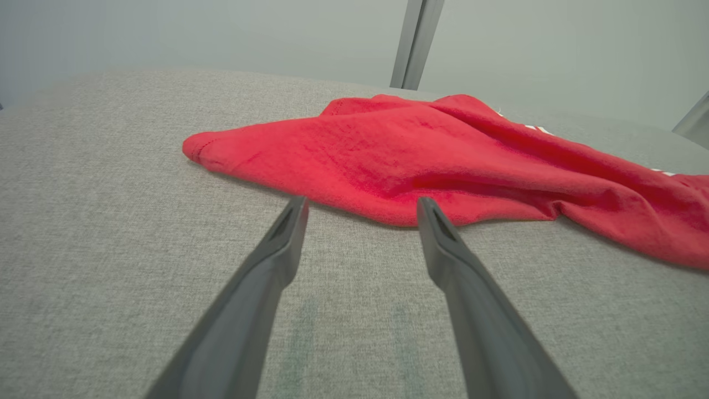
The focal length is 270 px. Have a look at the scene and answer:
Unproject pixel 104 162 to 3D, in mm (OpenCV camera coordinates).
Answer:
(-188, -22, 196)

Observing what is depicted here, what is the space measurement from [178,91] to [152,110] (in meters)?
0.046

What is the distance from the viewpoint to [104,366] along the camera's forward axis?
11.2cm

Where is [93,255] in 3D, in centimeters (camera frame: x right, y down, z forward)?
(-14.6, 3.6, 14.4)

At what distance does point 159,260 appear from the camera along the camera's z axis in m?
0.148

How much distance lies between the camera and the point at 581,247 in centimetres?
19.5

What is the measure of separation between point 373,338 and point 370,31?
63.0 cm

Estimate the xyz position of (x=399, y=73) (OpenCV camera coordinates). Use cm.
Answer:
(11.3, -29.3, 66.8)

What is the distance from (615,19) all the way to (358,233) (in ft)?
2.871

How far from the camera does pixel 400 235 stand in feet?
0.594

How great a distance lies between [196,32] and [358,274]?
0.653 metres

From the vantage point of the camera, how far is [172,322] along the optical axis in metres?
0.128

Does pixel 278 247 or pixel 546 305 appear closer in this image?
pixel 278 247

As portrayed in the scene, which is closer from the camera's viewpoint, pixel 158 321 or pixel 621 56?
pixel 158 321

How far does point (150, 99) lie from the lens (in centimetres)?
27.0

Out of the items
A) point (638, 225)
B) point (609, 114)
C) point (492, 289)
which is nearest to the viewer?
point (492, 289)

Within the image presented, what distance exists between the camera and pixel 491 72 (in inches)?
26.69

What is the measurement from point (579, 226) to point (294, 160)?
0.746ft

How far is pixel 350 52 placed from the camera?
62.1cm

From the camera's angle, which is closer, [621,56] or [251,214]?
[251,214]

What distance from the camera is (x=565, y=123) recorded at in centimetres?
37.9

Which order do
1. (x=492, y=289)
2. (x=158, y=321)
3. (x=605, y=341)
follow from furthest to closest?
(x=605, y=341) → (x=158, y=321) → (x=492, y=289)

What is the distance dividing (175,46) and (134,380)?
677mm
